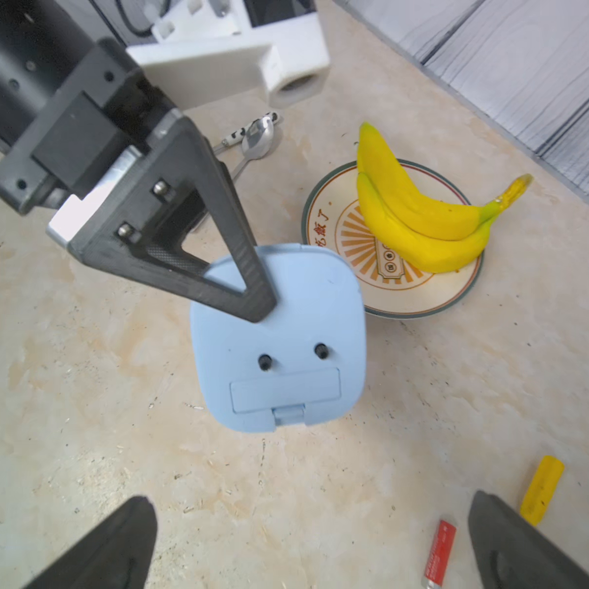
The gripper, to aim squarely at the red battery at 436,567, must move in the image down.
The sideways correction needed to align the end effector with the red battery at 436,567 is 9.2 cm to the right.
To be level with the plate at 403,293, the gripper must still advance 25.2 cm.
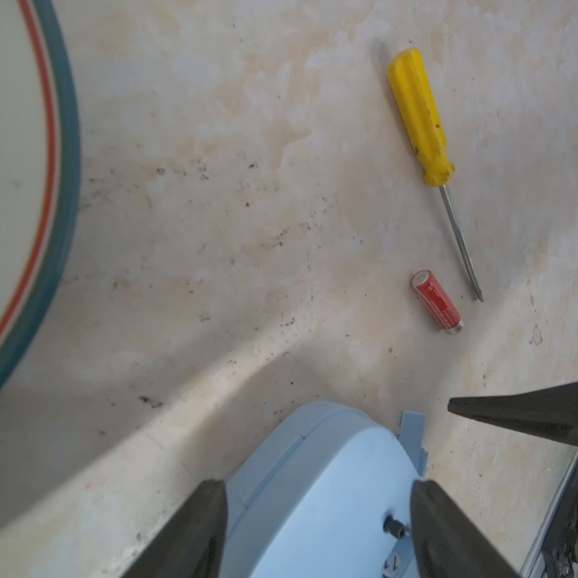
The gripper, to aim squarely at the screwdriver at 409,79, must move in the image up.
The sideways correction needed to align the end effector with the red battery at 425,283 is 6.6 cm to the right.
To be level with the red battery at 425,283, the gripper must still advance 10.8 cm.
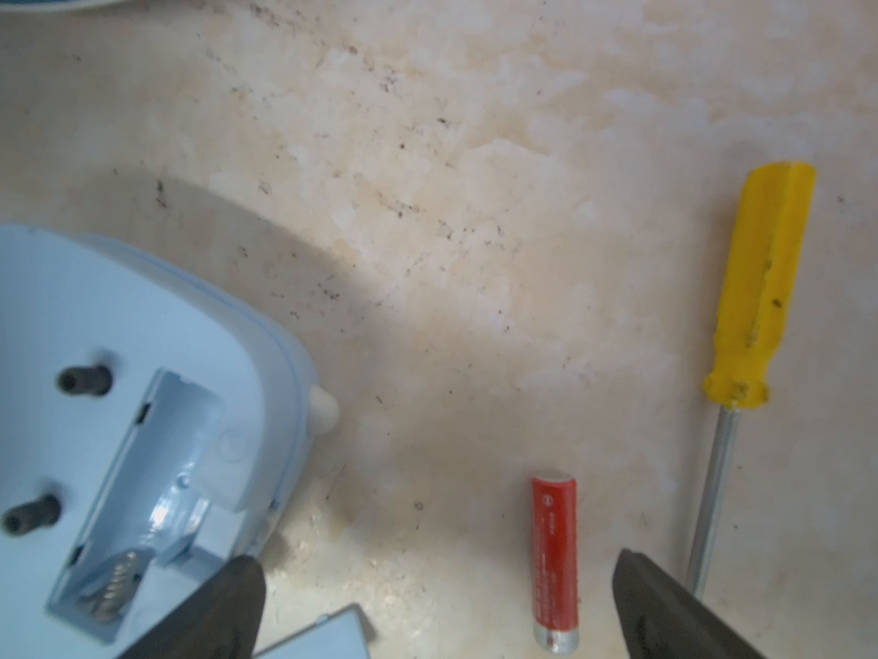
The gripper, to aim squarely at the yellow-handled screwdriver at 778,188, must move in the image up.
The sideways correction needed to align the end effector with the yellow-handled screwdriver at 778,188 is 9.6 cm to the right.
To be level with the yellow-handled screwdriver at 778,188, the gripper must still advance 5.2 cm.
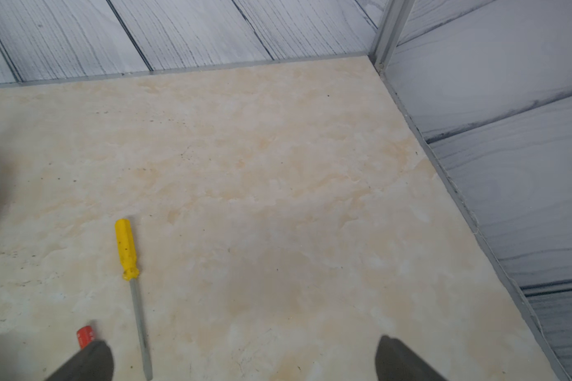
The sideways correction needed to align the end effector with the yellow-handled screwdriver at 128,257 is 12.8 cm to the left.
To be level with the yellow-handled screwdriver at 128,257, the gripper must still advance 17.1 cm.
